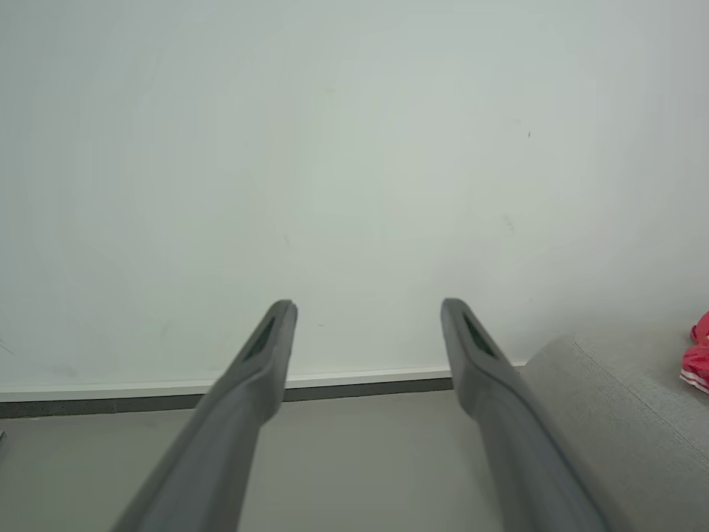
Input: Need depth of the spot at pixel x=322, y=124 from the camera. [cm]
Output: 55.4
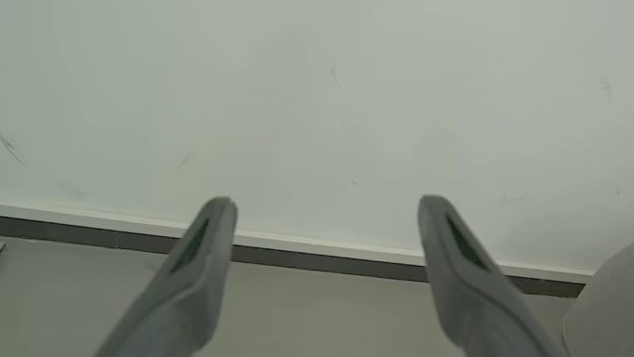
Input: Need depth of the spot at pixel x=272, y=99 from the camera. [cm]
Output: 67.6
